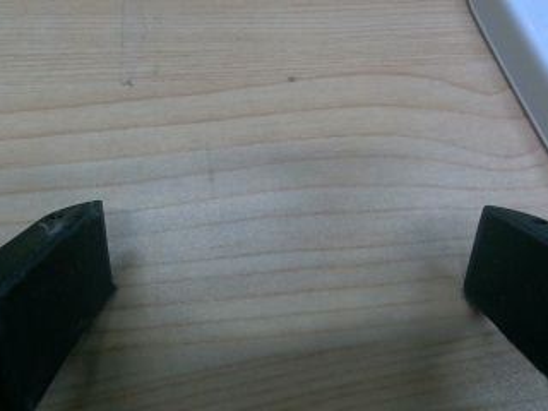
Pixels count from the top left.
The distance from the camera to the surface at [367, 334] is 9 cm.
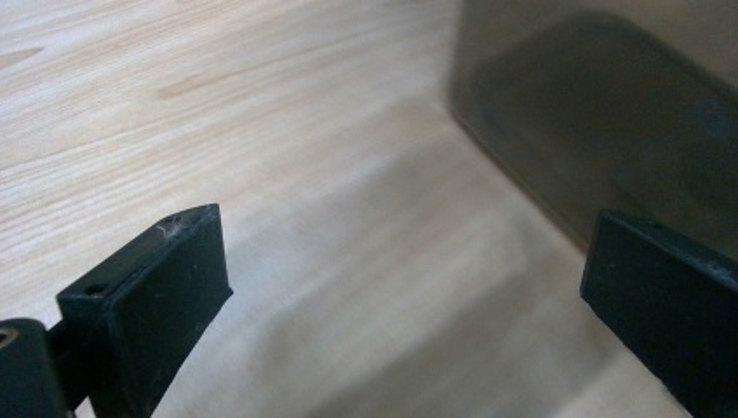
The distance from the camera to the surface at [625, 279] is 8 cm.
